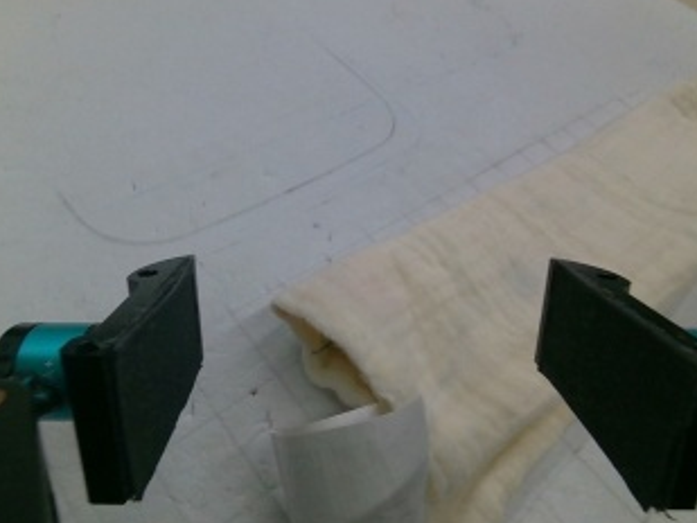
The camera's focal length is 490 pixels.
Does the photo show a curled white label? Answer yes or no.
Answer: Yes
